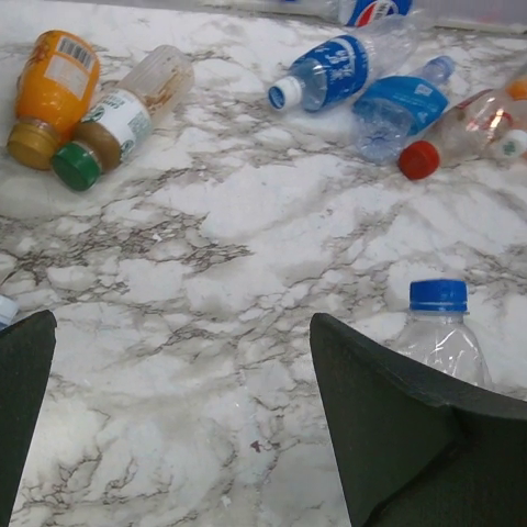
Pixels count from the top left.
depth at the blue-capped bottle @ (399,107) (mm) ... 465
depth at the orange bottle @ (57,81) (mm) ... 366
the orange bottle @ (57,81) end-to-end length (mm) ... 123
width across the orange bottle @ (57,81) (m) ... 0.059
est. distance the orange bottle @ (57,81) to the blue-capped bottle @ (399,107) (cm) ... 35.3
